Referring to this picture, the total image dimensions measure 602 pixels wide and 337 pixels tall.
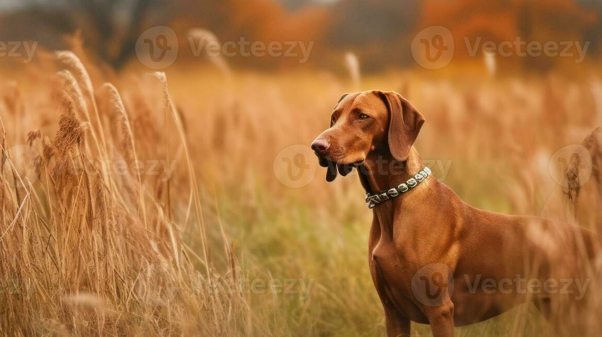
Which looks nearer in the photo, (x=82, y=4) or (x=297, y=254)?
(x=297, y=254)

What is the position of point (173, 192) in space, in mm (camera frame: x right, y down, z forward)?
(-1078, 199, 5169)

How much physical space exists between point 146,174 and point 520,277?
2.33 meters

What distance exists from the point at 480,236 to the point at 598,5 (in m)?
15.9

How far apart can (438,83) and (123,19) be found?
1231 cm

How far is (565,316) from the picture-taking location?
2889 millimetres

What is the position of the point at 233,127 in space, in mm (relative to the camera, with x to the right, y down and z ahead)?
(-789, -481, 7237)

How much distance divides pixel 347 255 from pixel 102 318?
7.13ft

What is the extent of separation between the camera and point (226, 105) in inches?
303

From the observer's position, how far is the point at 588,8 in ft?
54.6

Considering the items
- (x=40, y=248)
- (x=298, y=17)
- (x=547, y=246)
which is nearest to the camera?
(x=547, y=246)

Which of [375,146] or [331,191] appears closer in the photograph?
[375,146]

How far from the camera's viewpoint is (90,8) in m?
20.4

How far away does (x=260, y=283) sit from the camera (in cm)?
413

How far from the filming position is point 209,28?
19.7 metres

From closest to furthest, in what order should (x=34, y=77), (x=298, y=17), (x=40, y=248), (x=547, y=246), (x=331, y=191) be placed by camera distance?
(x=547, y=246) < (x=40, y=248) < (x=34, y=77) < (x=331, y=191) < (x=298, y=17)

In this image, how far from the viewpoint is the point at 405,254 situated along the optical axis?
285 centimetres

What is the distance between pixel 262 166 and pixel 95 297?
14.6 ft

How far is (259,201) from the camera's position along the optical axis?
607 cm

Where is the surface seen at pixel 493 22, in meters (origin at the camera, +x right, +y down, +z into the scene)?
(4.86, -3.69, 16.13)

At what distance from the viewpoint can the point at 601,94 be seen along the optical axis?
136 inches

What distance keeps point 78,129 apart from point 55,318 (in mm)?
962

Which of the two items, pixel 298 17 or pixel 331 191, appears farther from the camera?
pixel 298 17
